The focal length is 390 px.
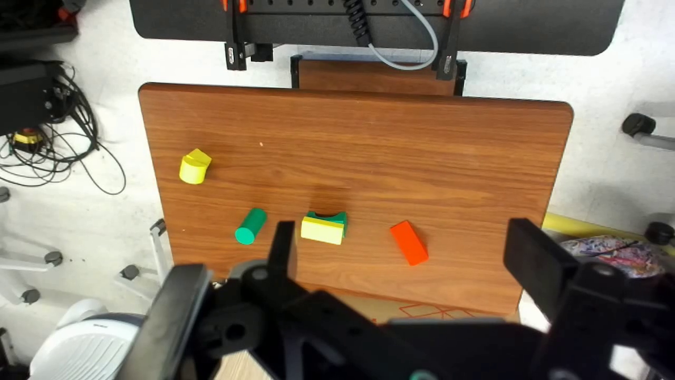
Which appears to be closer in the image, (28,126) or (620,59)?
(620,59)

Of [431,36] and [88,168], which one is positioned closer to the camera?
[431,36]

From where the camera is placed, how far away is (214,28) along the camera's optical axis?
510 mm

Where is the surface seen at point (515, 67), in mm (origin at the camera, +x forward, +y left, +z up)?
(1084, -496, 346)

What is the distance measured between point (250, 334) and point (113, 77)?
61.12 inches

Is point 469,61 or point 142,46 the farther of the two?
point 142,46

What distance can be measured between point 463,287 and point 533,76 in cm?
76.1

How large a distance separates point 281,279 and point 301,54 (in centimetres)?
117.4

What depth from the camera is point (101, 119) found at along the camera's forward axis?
1469mm

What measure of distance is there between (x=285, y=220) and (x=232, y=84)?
0.84 metres

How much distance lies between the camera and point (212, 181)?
2.026 feet

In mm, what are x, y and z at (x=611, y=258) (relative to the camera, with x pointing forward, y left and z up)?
(1113, -786, -192)

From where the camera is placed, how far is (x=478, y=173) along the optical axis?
52.1 cm

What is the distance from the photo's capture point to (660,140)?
1021 millimetres

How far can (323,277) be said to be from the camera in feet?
2.16

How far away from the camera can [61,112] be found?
4.744ft

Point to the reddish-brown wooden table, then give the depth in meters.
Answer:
(422, 153), 0.525 meters

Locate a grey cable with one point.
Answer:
(410, 67)

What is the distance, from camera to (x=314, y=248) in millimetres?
634
